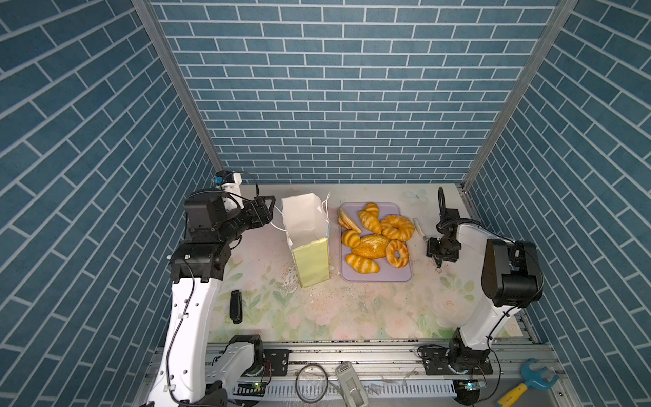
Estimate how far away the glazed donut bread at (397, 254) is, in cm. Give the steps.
Edge pixels: (391, 241), (403, 266)
True size ~ 10.6 cm
Apparent size = sqrt((403 - 391)**2 + (266 - 241)**2) = 28 px
Focal length ~ 250 px
Depth = focal length * true size / apparent size = 250 * 10.6 / 28 = 94.6 cm
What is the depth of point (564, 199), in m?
0.73
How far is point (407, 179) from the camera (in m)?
1.27
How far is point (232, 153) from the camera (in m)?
1.14
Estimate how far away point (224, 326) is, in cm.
82.6
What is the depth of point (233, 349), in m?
0.61
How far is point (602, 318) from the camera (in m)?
0.63
